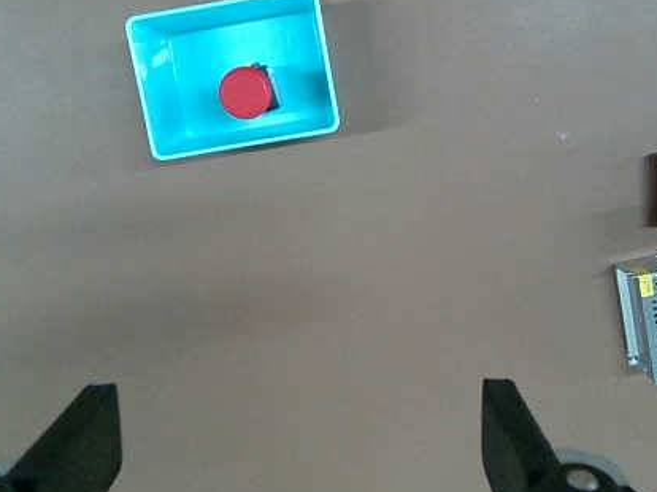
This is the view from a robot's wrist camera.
> I'm about to grab the red button. How wide is it?
(A) 3.8 cm
(B) 8.2 cm
(A)
> What depth would a depth sensor at the camera report for the red button?
(A) 22.4 cm
(B) 11.2 cm
(C) 5.6 cm
(D) 45.0 cm
(D)
